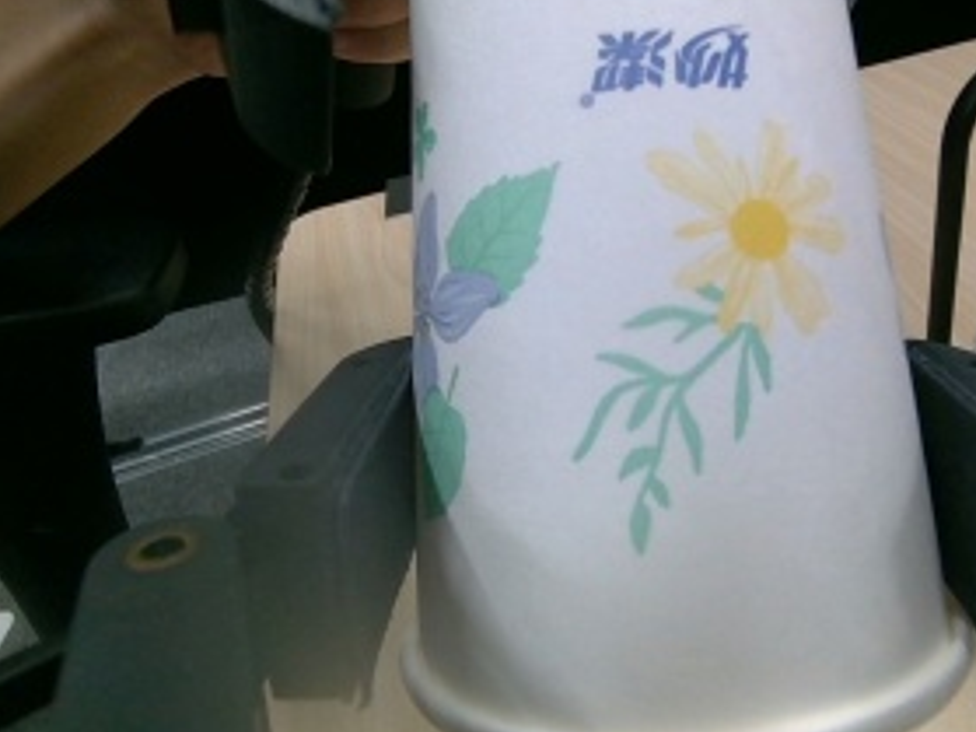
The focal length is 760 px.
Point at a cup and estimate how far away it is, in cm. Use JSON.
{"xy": [645, 274], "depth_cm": 6.0}
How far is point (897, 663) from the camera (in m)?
0.062
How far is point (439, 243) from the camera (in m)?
0.070
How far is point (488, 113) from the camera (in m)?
0.067
